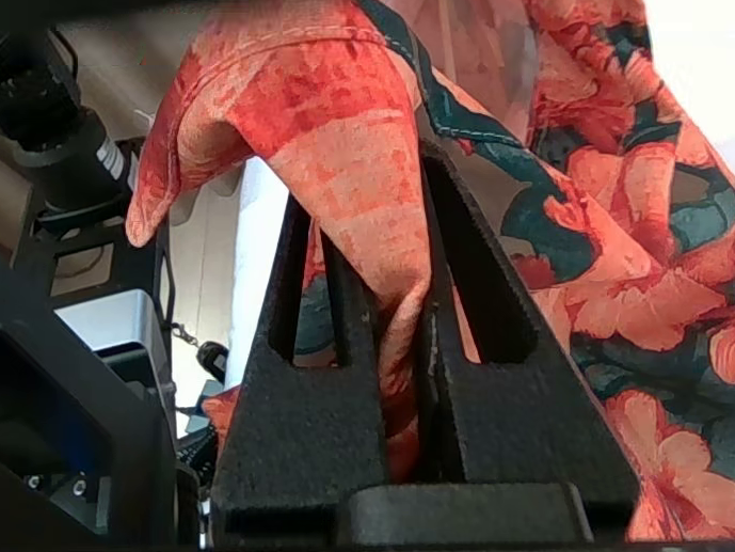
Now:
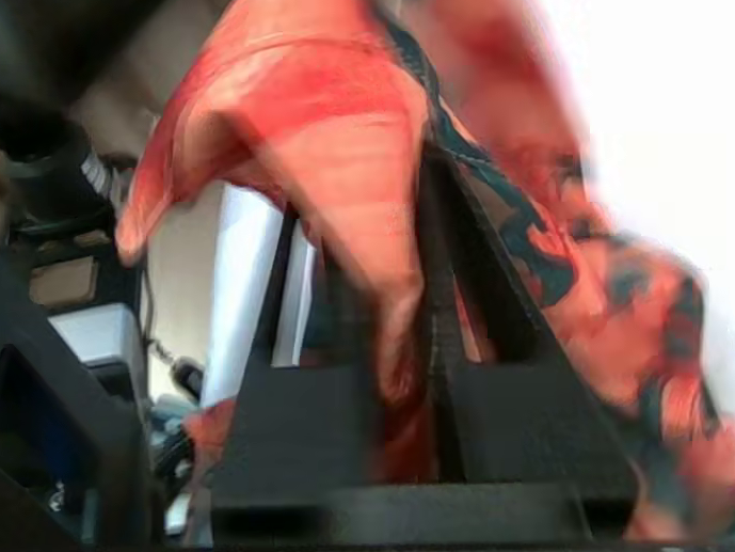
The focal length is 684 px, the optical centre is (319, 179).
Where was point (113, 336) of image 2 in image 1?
[131, 322]
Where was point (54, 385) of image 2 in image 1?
[57, 374]
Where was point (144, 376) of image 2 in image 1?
[166, 361]
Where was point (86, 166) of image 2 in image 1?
[102, 152]
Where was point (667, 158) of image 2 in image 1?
[702, 103]
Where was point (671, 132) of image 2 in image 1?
[707, 75]
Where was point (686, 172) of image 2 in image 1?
[724, 117]
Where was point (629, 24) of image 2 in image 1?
out of view
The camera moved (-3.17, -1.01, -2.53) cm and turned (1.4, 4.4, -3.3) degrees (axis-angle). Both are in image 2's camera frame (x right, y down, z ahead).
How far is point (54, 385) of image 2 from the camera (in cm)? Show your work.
In image 1: (57, 374)
Lens distortion: small
Corrected for the turn = (57, 374) rotated by (-1.4, -4.4, 3.3) degrees = (-19, 382)
Disparity in x = -19 - 54 = -73 px
Pixels from centre = -19 - 319 = -338 px
Depth = (focal length * move right - pixels from centre * move ahead) / disparity = (684 * (-3.17) - (-338) * (-2.53)) / (-73) = (-2168.28 - 855.14) / (-73) = -3023.42 / (-73) = 41.4 cm
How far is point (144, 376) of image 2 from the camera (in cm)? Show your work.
In image 1: (166, 361)
Lens distortion: small
Corrected for the turn = (166, 361) rotated by (-1.4, -4.4, 3.3) degrees = (97, 372)
Disparity in x = 97 - 144 = -47 px
Pixels from centre = 97 - 319 = -222 px
Depth = (focal length * move right - pixels from centre * move ahead) / disparity = (684 * (-3.17) - (-222) * (-2.53)) / (-47) = (-2168.28 - 561.66) / (-47) = -2729.94 / (-47) = 58.1 cm
